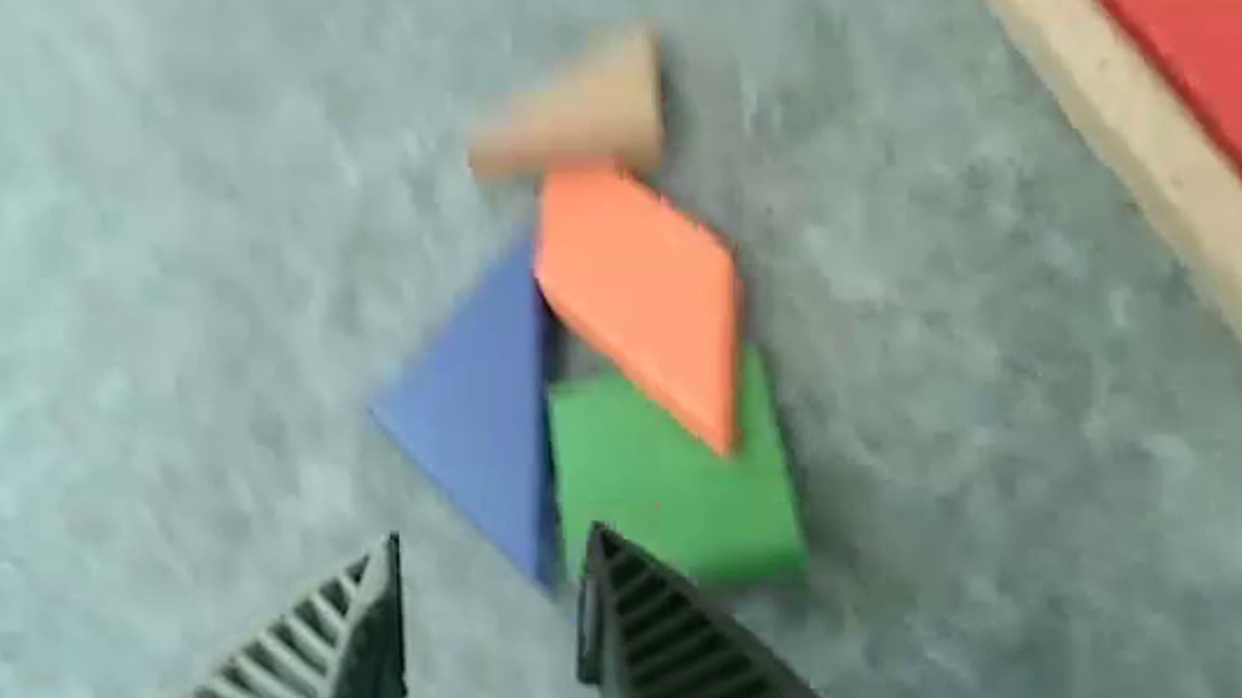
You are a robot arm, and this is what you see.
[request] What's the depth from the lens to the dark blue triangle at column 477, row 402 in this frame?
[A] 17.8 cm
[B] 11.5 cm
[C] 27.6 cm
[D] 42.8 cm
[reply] [A]
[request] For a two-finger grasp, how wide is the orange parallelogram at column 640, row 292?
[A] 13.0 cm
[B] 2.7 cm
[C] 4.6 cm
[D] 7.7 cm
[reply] [B]
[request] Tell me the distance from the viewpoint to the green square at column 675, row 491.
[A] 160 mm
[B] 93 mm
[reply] [A]
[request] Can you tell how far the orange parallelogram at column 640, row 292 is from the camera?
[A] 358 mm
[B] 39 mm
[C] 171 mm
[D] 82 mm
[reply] [C]
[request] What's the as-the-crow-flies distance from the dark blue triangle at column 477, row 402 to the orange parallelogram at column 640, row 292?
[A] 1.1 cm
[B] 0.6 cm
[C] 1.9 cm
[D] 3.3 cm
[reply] [D]
